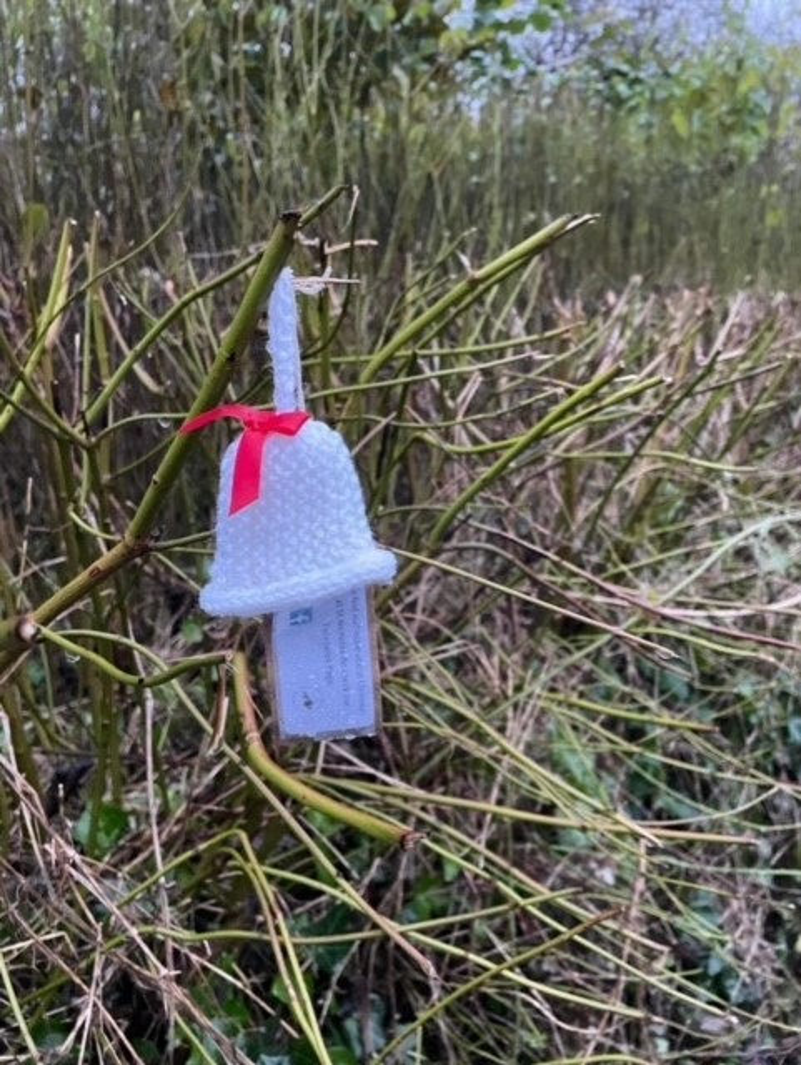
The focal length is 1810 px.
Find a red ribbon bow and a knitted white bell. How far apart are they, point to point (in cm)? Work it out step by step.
Red ribbon bow: at (250, 443), depth ≈ 66.3 cm
Knitted white bell: at (288, 500), depth ≈ 67.4 cm
Difference in the image plane ≈ 2.5 cm
Depth difference = 67.4 - 66.3 = 1.1 cm
Straight-line distance = √(difference in the image plane² + depth difference²) = √(2.5² + 1.1²) = 2.7 cm
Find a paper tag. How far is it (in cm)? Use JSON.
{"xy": [327, 669], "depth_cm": 69.0}
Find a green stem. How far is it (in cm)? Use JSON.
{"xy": [473, 288], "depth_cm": 77.7}
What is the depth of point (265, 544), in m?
0.676
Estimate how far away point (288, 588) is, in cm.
66.4
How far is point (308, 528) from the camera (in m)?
0.674
